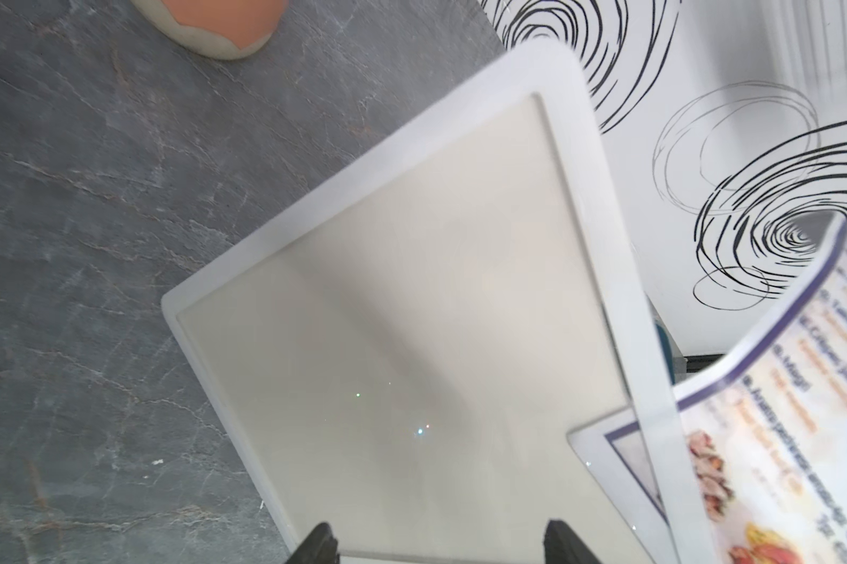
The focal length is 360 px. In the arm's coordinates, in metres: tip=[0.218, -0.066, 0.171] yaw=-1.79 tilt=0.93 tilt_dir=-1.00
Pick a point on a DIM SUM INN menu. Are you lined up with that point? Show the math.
DIM SUM INN menu: at (818, 419)
Going straight down, the gripper lands at: (268, 452)
Error right in the image ~ 0.106 m
Error up in the image ~ 0.024 m
Image right, in the arm's axes = (cos(yaw), sin(yaw)) = (cos(-1.79), sin(-1.79)) = (-0.217, -0.976)
Image up, in the arm's axes = (-sin(yaw), cos(yaw)) = (0.976, -0.217)
Move = error right * image right + error up * image up = 0.106 * (-0.217, -0.976) + 0.024 * (0.976, -0.217) = (0.000, -0.109) m
New position = tip + move = (0.218, -0.066) + (0.000, -0.109) = (0.218, -0.175) m
Distance to move = sqrt(0.000**2 + (-0.109)**2) = 0.109 m
Lined up (within 0.02 m)? 0.109 >= 0.02, so no
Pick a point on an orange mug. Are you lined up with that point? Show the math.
Orange mug: at (223, 30)
Going straight down, the gripper lands at: (268, 452)
Error right in the image ~ -0.035 m
Error up in the image ~ 0.220 m
Image right, in the arm's axes = (cos(yaw), sin(yaw)) = (cos(-1.79), sin(-1.79)) = (-0.217, -0.976)
Image up, in the arm's axes = (-sin(yaw), cos(yaw)) = (0.976, -0.217)
Move = error right * image right + error up * image up = -0.035 * (-0.217, -0.976) + 0.220 * (0.976, -0.217) = (0.222, -0.014) m
New position = tip + move = (0.218, -0.066) + (0.222, -0.014) = (0.440, -0.080) m
Distance to move = sqrt(0.222**2 + (-0.014)**2) = 0.222 m
Lined up (within 0.02 m)? 0.222 >= 0.02, so no
